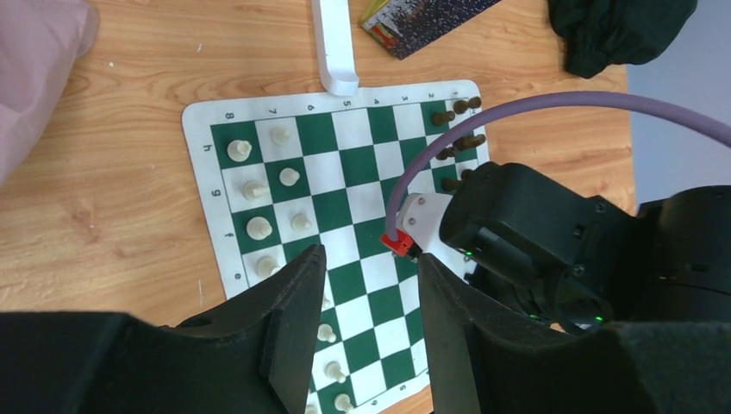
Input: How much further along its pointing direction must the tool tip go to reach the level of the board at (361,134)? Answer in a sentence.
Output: Moving straight along its axis, the tool tip reaches the level of the board after 21.8 centimeters.
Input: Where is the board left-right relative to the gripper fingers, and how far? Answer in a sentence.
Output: Lining my fingers up with the board takes a sideways move of 1.4 centimeters to the left.
